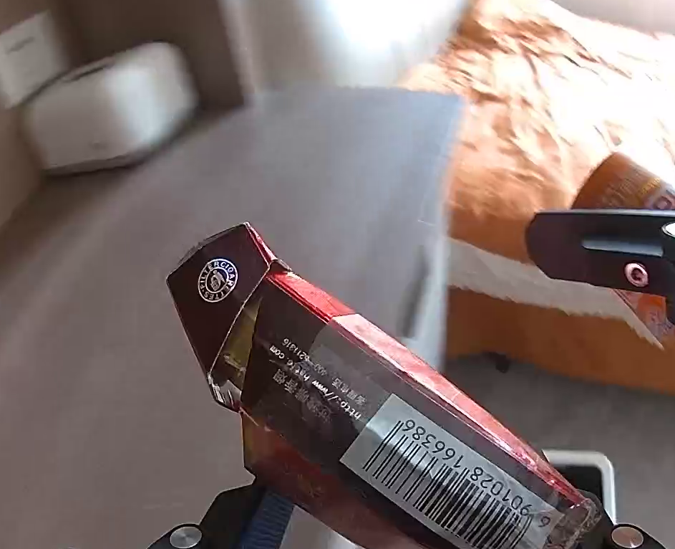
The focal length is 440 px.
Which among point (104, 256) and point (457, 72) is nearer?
point (104, 256)

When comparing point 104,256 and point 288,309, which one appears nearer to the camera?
point 288,309

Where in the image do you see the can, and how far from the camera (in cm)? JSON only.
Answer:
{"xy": [630, 190], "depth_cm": 8.9}

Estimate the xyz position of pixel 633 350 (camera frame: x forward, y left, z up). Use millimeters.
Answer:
(694, -560, -127)

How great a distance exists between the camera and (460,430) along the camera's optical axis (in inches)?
2.61

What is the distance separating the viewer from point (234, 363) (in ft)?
0.268

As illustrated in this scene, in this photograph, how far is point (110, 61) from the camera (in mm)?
360

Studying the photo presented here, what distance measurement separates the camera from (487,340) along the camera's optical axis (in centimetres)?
86.6

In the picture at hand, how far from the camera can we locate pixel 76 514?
154 mm

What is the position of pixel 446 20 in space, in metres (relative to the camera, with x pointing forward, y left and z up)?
(1.167, -0.295, 0.793)

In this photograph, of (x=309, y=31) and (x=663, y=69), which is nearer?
(x=309, y=31)

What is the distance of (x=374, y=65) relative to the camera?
72.2cm

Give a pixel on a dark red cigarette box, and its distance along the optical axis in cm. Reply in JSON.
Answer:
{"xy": [373, 419], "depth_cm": 7.0}

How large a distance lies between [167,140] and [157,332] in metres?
0.241

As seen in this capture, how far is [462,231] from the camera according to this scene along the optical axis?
0.685 metres

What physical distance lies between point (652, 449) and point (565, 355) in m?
0.361

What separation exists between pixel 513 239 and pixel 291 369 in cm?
64.9

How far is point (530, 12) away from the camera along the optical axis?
1316 millimetres

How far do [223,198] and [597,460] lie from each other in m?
0.646
